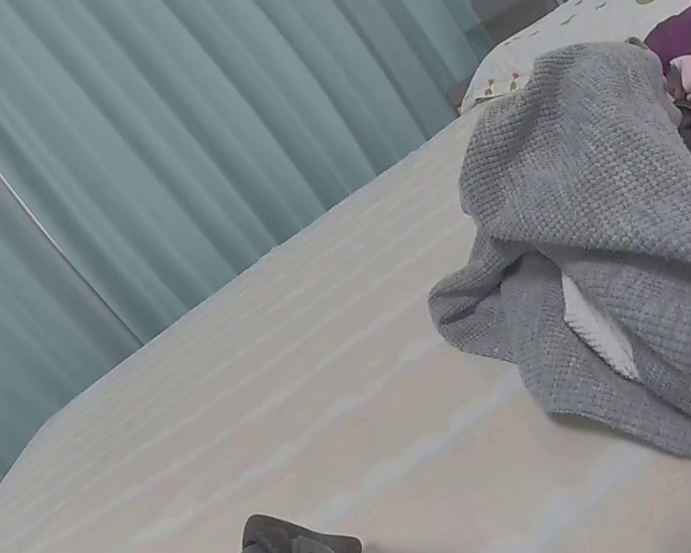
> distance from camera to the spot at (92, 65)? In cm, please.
108
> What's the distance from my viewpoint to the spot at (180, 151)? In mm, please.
1207
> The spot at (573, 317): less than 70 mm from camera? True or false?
false
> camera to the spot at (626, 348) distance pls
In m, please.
0.14
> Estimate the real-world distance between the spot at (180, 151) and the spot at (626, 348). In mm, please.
1297
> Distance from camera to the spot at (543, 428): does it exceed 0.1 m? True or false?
true
